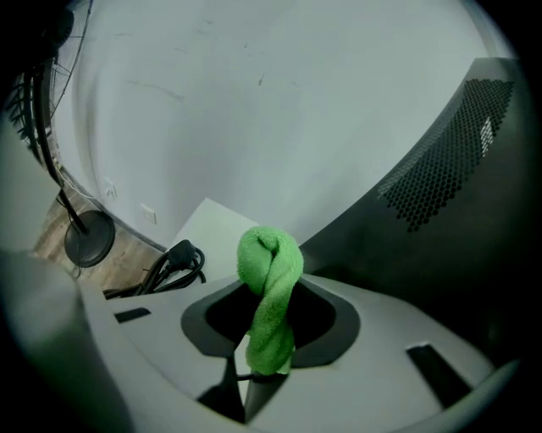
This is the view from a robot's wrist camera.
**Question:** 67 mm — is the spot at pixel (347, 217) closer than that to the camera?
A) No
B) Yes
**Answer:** A) No

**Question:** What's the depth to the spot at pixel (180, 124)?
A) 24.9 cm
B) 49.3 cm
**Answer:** A) 24.9 cm

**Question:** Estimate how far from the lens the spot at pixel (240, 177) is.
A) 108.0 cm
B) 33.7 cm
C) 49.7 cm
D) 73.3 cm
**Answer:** B) 33.7 cm

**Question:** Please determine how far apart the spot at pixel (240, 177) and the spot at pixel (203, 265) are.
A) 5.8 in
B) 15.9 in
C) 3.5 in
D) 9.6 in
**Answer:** D) 9.6 in

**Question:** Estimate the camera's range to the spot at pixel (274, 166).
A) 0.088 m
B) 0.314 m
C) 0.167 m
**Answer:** B) 0.314 m

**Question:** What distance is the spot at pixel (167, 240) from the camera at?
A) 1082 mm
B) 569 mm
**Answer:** B) 569 mm

